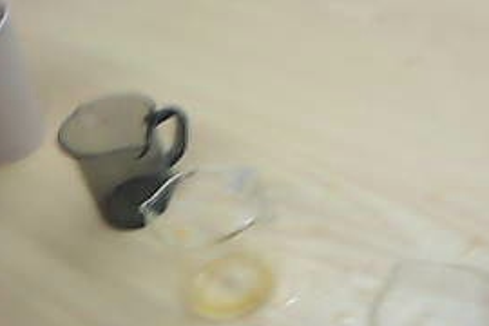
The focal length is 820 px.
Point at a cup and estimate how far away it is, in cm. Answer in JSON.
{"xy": [107, 136], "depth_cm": 50.1}
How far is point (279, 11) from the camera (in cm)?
64.8
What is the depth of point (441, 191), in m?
0.466
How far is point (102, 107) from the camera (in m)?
0.495
